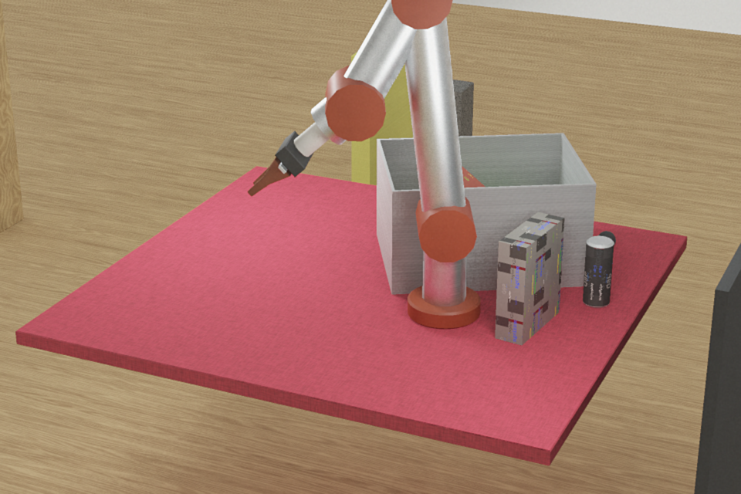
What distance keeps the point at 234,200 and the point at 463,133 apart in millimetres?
1366

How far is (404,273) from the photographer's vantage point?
2.950 m

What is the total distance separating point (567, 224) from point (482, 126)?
10.164 feet

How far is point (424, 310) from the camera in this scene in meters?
2.824

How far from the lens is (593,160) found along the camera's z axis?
18.509 ft

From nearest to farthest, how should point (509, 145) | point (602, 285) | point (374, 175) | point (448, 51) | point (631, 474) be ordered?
point (448, 51) < point (602, 285) < point (509, 145) < point (631, 474) < point (374, 175)

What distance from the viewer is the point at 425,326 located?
2835 millimetres

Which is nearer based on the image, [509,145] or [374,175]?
[509,145]

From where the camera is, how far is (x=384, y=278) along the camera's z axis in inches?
119.50

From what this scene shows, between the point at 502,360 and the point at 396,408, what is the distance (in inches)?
10.37

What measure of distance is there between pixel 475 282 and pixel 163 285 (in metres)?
0.627

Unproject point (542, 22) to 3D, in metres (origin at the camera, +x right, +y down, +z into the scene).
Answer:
(0.855, -1.117, 7.436)

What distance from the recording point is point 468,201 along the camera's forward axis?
285.4 centimetres

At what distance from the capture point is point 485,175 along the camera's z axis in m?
3.201

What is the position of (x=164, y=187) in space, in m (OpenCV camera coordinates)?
(-0.742, -0.213, 5.389)

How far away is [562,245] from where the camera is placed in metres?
2.831

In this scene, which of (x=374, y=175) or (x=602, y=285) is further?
(x=374, y=175)
